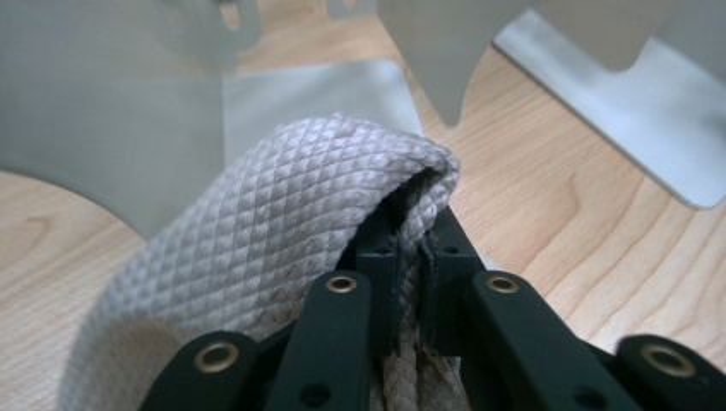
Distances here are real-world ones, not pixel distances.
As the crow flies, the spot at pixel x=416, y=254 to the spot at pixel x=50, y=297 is 121 mm.
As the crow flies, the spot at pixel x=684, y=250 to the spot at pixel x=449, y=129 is 106 mm.
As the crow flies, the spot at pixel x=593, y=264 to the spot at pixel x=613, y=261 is 9 mm.
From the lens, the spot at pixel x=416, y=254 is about 88 mm away.
